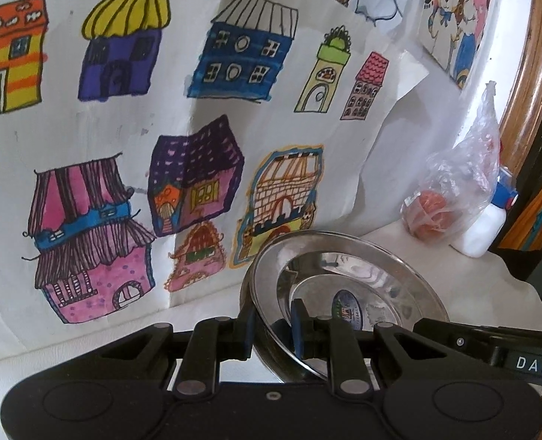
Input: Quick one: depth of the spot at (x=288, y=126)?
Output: About 17 centimeters.
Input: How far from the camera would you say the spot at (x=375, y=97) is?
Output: About 21 centimeters.
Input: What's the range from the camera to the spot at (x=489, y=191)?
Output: About 30 centimeters.
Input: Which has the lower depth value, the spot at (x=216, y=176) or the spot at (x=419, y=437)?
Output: The spot at (x=419, y=437).
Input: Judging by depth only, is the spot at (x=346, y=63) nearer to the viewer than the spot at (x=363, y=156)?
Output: Yes.
